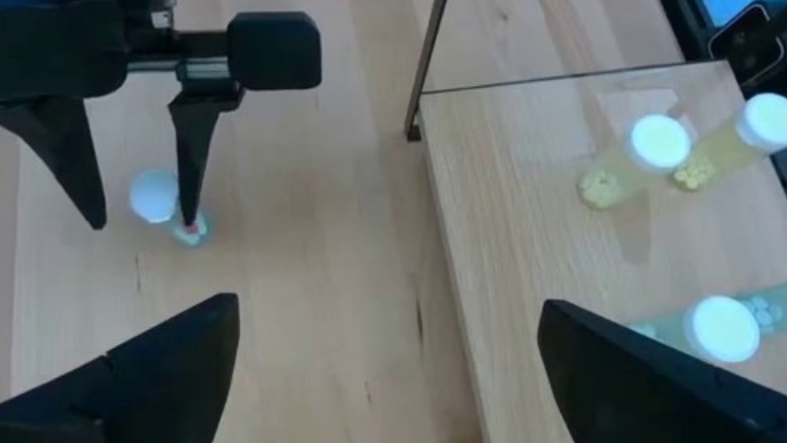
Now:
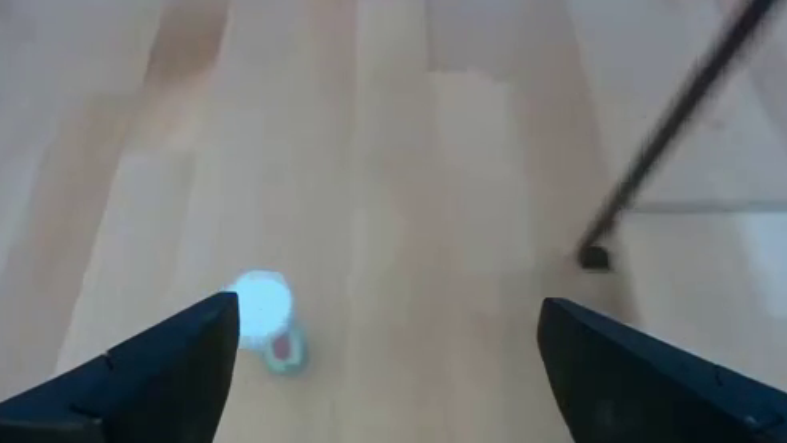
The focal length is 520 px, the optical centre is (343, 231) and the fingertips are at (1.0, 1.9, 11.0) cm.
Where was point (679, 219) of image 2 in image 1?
[458, 97]
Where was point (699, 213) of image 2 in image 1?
[469, 90]
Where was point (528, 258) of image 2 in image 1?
[372, 137]
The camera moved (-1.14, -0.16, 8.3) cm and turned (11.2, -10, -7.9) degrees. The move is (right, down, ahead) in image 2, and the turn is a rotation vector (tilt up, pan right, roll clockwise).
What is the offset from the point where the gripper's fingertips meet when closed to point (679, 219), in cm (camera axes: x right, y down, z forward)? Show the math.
In image 1: (458, 97)
Lens distortion: small
With the camera's turn undone = (458, 97) rotated by (-11.2, 10, 7.9) degrees = (564, 221)
Shift in x = 564 - 679 = -115 px
Pixels from centre = 564 - 343 = 221 px
Depth = (focal length × move right - pixels from centre × move ahead) / shift = (520 × (-1.14) - 221 × 8.3) / (-115) = (-592.8 - 1834.3) / (-115) = -2427.1 / (-115) = 21.1 cm
Right of the camera = (x - centre x) × depth / focal length = (679 - 343) × 21.1 / 520 = 13.6 cm
Down from the camera = (y - centre y) × depth / focal length = (219 - 231) × 21.1 / 520 = -0.5 cm
Offset = (right, down, depth) - fingertips = (13.6, -0.5, 21.1) - (1.0, 1.9, 11.0) = (12.6, -2.4, 10.1) cm
Would closing now pinch that exact spot? no
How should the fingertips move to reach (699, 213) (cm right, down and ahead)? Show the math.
In image 1: (469, 90)
Lens distortion: small
With the camera's turn undone = (469, 90) rotated by (-11.2, 10, 7.9) degrees = (577, 215)
Shift in x = 577 - 699 = -122 px
Pixels from centre = 577 - 343 = 234 px
Depth = (focal length × move right - pixels from centre × move ahead) / shift = (520 × (-1.14) - 234 × 8.3) / (-122) = (-592.8 - 1942.2) / (-122) = -2535 / (-122) = 20.8 cm
Right of the camera ≈ 14.5 cm
Down from the camera ≈ -0.7 cm
Offset = (right, down, depth) - fingertips = (14.5, -0.7, 20.8) - (1.0, 1.9, 11.0) = (13.5, -2.6, 9.8) cm
Would closing now pinch that exact spot? no
